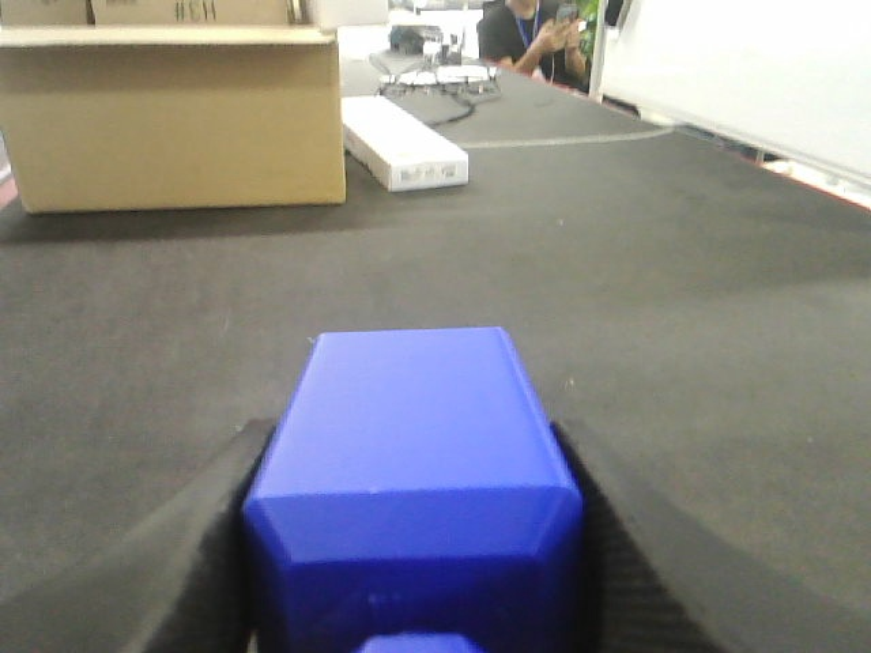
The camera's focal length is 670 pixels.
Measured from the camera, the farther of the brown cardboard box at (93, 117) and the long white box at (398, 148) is the long white box.
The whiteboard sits 47.0 in from the camera.
